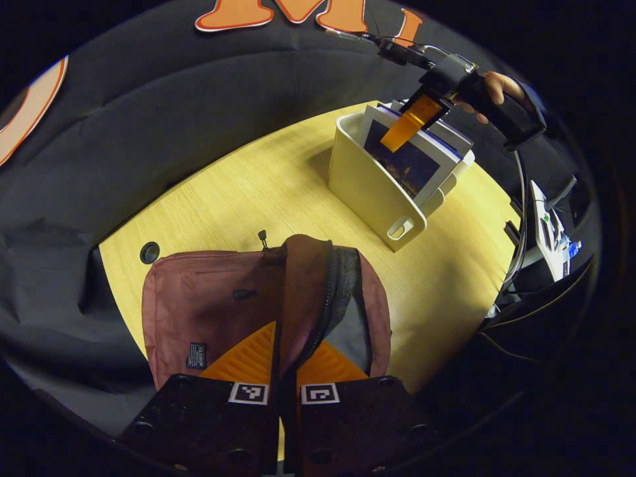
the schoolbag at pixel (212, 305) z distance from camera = 27.8 centimeters.
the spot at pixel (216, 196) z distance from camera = 43.1 centimeters.
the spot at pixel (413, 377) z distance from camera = 32.2 centimeters.
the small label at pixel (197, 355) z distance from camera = 23.0 centimeters.
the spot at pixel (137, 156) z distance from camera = 24.8 centimeters.
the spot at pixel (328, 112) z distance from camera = 58.6 centimeters.
